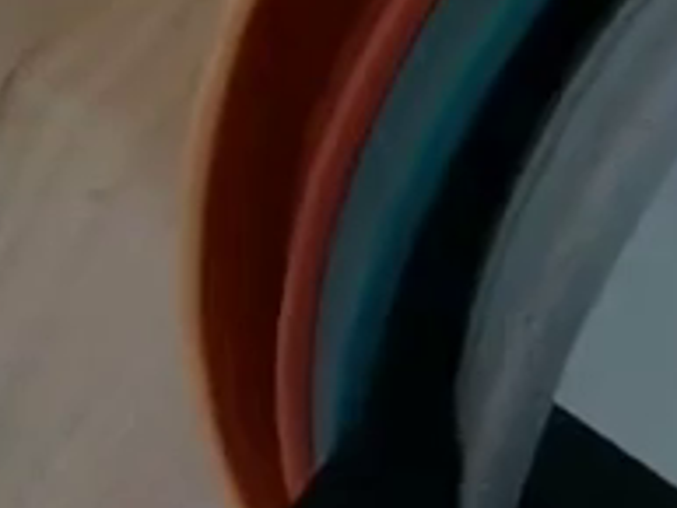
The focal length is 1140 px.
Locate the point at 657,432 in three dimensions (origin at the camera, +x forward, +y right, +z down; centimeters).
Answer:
(12.2, 3.4, 1.9)

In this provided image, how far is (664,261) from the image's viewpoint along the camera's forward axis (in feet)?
0.38

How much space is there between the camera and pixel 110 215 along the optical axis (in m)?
0.17

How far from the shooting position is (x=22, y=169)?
0.554 feet

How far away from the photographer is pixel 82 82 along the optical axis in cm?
16.7

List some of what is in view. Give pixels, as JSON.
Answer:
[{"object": "teal bowl", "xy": [391, 218]}]

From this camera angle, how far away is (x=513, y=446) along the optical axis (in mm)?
86

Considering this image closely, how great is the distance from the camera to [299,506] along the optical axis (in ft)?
0.25

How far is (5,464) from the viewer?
18.5 cm

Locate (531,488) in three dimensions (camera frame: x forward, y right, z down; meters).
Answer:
(0.081, 0.014, 0.017)

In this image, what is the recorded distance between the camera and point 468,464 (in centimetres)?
8.6
